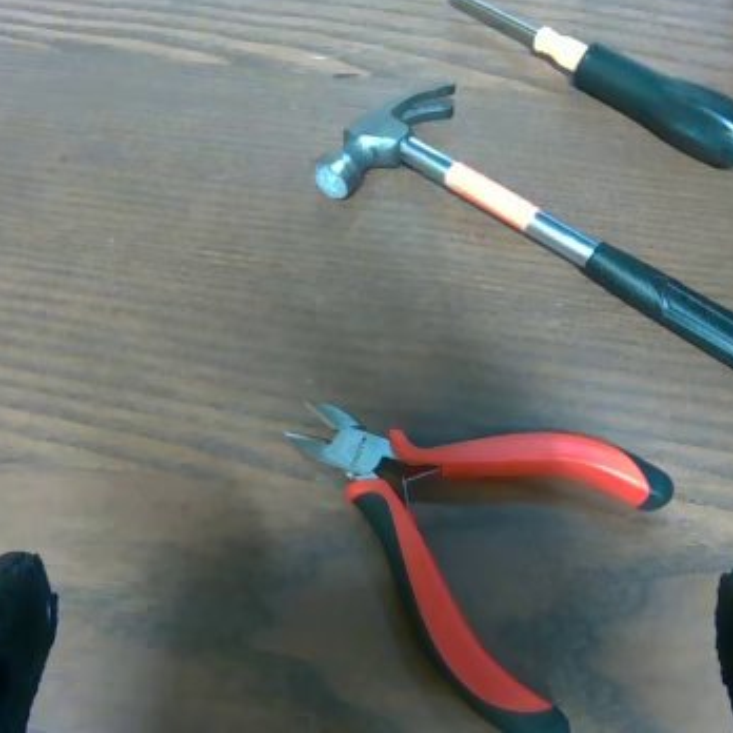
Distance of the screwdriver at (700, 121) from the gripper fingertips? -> About 23.4 cm.
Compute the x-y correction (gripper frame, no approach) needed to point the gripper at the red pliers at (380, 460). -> Move the gripper 0.2 cm to the left and 3.9 cm down.
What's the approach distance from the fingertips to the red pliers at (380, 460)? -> 9.0 cm from the fingertips.
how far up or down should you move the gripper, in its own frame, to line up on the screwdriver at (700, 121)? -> Move 3.9 cm up.
